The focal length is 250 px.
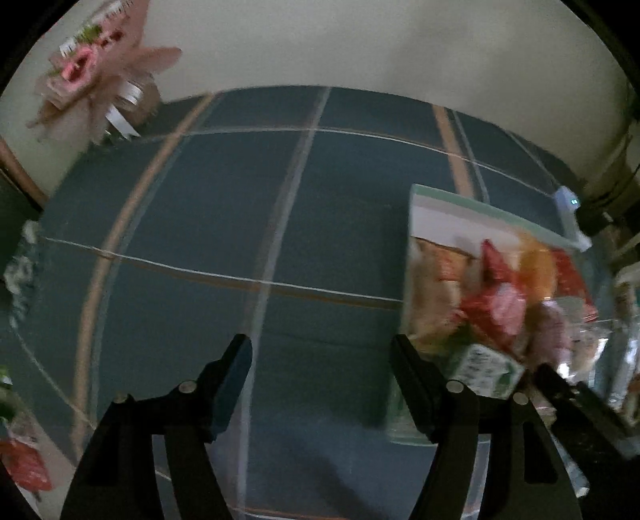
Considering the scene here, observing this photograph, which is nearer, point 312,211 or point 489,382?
point 489,382

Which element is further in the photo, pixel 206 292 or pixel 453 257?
pixel 206 292

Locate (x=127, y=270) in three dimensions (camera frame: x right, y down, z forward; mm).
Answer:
(-226, -6, 227)

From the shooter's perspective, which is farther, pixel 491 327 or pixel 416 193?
pixel 416 193

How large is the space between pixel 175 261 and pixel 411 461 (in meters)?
0.299

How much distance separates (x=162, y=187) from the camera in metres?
0.273

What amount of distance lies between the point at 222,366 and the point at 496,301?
0.181 meters

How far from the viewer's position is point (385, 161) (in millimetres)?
275

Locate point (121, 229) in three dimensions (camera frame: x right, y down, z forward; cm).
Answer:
(-26.8, -6.3, 25.1)

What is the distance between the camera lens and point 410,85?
32.5 centimetres

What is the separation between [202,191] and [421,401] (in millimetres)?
300

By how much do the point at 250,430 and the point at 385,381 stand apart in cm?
12.0

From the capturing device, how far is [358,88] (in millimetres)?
354

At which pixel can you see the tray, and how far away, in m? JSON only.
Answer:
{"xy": [447, 196], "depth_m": 0.227}

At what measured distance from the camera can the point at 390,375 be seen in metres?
0.187

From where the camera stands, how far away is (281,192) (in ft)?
0.847

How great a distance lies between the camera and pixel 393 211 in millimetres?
246

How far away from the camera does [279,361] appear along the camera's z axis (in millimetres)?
194
